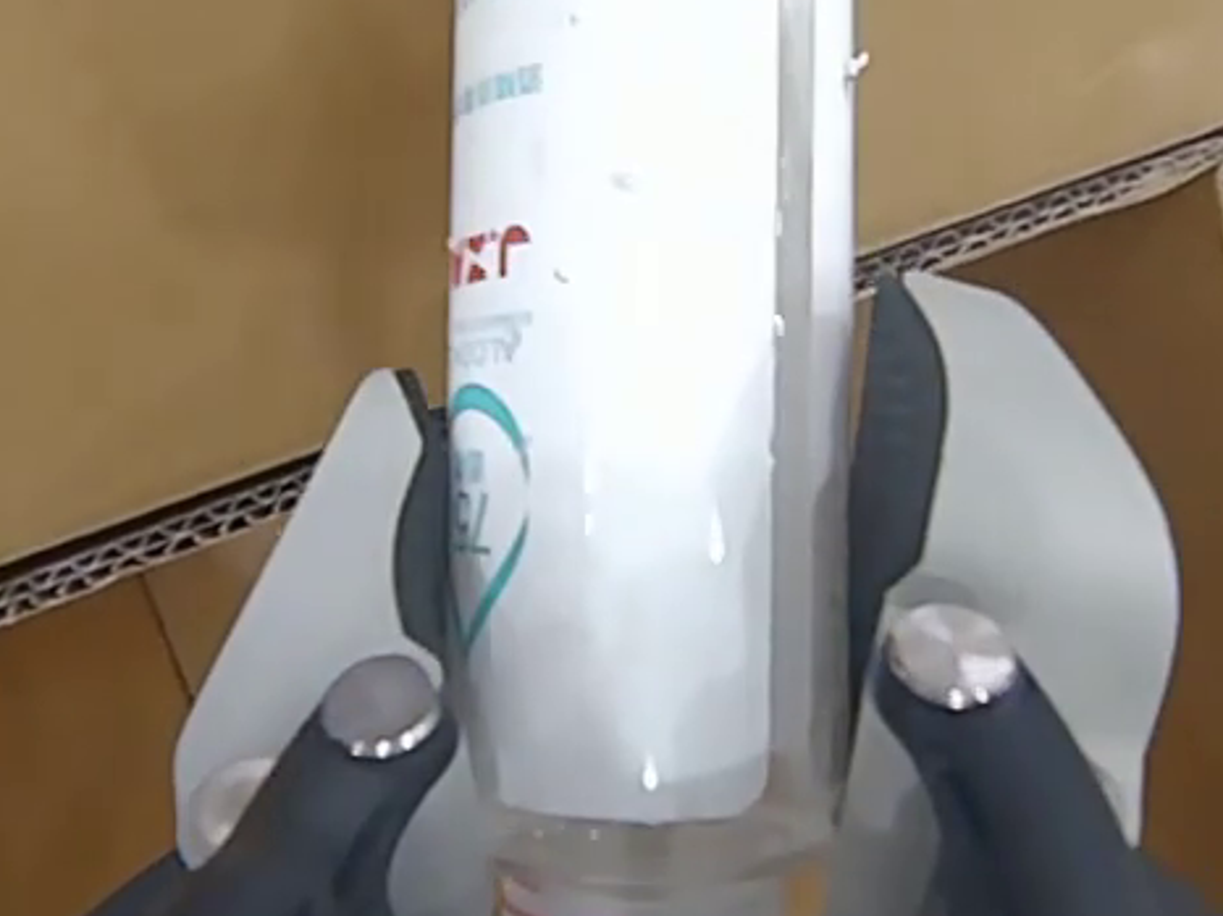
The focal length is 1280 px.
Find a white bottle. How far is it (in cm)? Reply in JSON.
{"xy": [641, 122], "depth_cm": 10.3}
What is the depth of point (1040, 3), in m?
0.18
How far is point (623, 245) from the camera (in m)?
0.10
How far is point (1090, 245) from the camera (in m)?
0.29
